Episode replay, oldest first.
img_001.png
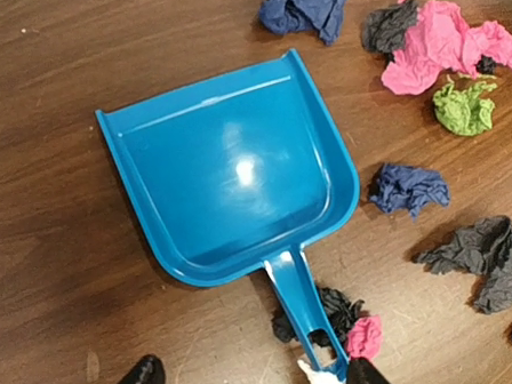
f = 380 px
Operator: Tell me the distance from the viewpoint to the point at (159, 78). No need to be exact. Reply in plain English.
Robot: I'd estimate 22 centimeters.
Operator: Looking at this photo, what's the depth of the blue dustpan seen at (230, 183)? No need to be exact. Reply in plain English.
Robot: The blue dustpan seen at (230, 183) sits about 21 centimeters away.
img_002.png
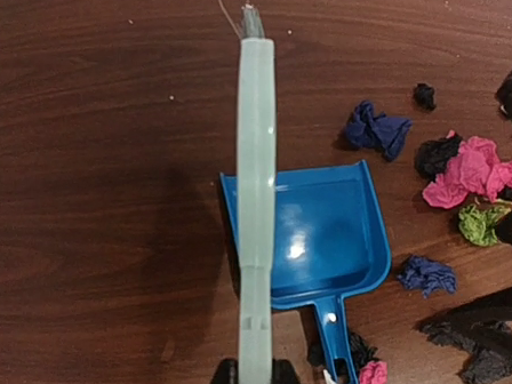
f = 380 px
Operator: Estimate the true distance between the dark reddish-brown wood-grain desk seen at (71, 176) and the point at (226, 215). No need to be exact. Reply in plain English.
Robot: It's about 14 centimeters.
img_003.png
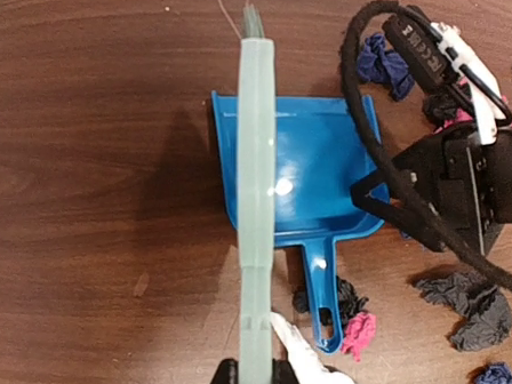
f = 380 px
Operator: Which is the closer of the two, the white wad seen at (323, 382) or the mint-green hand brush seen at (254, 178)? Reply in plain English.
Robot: It's the mint-green hand brush.
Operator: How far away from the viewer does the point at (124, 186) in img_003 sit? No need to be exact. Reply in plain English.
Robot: Its depth is about 26 centimeters.
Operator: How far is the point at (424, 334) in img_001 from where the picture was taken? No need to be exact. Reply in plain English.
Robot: I'd say 22 centimeters.
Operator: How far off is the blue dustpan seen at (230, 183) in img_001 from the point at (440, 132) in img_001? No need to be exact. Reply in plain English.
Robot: About 15 centimeters, straight-line.
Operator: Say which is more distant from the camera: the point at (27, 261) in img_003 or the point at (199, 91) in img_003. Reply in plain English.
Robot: The point at (199, 91) in img_003.
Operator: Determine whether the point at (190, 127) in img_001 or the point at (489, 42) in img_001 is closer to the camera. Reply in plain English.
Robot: The nearer one is the point at (190, 127) in img_001.
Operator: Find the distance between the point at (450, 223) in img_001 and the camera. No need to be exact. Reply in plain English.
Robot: Estimated at 24 centimeters.
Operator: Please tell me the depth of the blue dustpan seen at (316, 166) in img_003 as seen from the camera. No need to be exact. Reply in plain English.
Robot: Roughly 28 centimeters.
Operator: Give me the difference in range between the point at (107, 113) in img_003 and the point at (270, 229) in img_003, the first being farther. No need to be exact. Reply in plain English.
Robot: It's 16 centimeters deeper.
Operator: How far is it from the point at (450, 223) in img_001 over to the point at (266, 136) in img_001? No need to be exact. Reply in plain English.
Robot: They're about 14 centimeters apart.
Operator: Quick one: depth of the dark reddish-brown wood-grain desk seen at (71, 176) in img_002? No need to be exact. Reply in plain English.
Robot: Approximately 30 centimeters.
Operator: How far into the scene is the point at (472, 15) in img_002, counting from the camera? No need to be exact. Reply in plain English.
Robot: 44 centimeters.
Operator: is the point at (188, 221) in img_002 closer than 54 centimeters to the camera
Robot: yes
